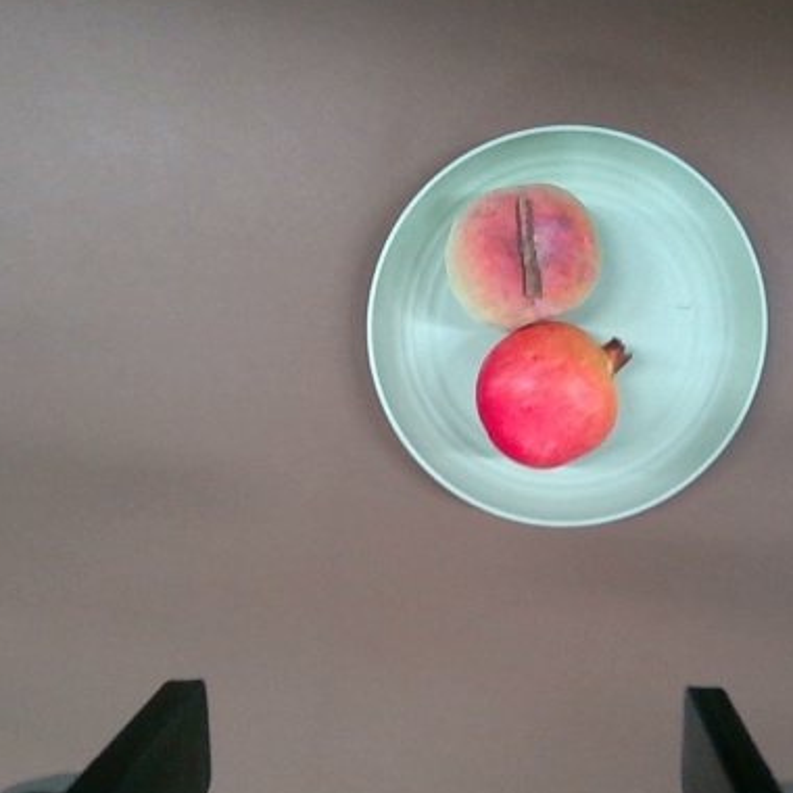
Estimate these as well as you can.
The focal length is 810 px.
Not the length, the width: how wide is the plate at (689, 301), in millimeters? 225
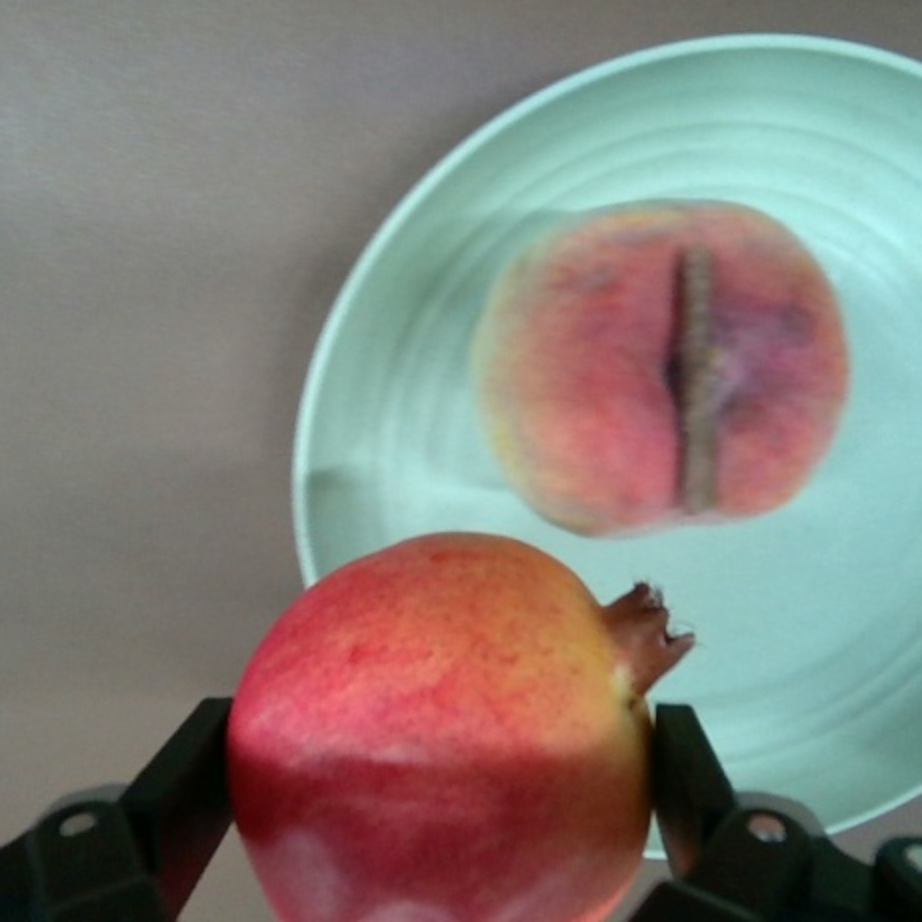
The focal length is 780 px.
Not the length, the width: how wide is the peach at (661, 369), in millimeters? 74
